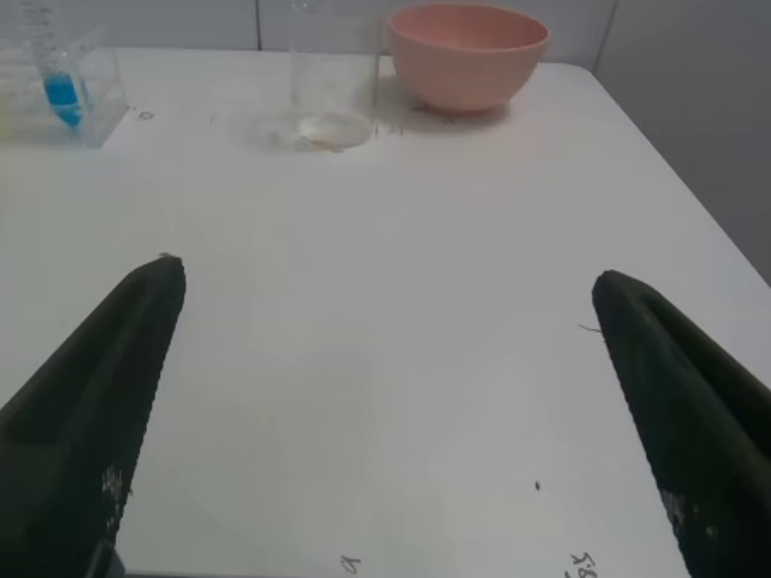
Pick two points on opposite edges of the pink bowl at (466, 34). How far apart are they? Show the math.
Real size ≈ 12.6 cm
Edge pixels: (393, 58), (539, 58)
Size in pixels = 539 - 393 = 146 px
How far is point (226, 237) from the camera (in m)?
0.372
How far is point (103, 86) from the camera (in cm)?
49.1
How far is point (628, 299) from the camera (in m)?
0.106
